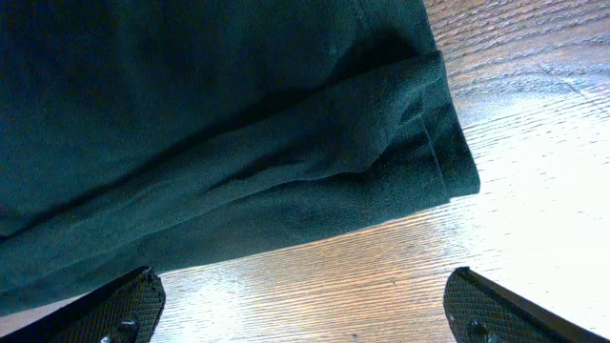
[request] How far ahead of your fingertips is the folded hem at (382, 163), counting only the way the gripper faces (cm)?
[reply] 5 cm
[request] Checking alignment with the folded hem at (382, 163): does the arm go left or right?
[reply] Right
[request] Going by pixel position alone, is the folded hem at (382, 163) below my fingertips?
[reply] No
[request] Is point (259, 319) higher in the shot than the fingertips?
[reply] No
